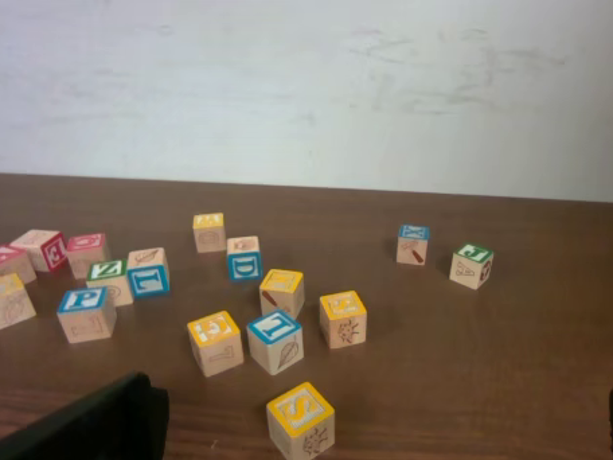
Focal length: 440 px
The vertical direction in the picture that takes the yellow cube @ (282, 287) to the yellow-faced cube @ (300, 412) is down.
With respect to the yellow cube @ (282, 287), the fingertips show up on the right side of the frame.
Relative to the yellow-faced cube @ (300, 412), the gripper is on the right.
